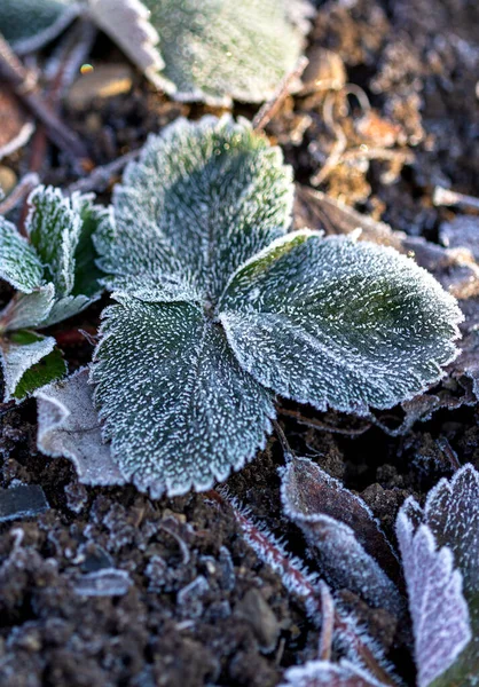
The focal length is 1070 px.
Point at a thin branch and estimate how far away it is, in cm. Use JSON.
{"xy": [322, 425], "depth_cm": 28.0}
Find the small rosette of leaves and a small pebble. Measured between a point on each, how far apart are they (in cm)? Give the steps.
Small rosette of leaves: at (243, 309), depth ≈ 27.2 cm
Small pebble: at (100, 85), depth ≈ 34.6 cm
Offset across the image ≈ 8.8 cm
Depth offset = 34.6 - 27.2 = 7.4 cm
Total distance = sqrt(offset across the image^2 + depth offset^2) = sqrt(8.8^2 + 7.4^2) = 11.5 cm
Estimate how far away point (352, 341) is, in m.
0.262
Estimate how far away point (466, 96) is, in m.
0.370
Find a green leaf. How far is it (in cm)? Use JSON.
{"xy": [339, 322], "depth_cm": 26.5}
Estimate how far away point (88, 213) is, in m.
0.287
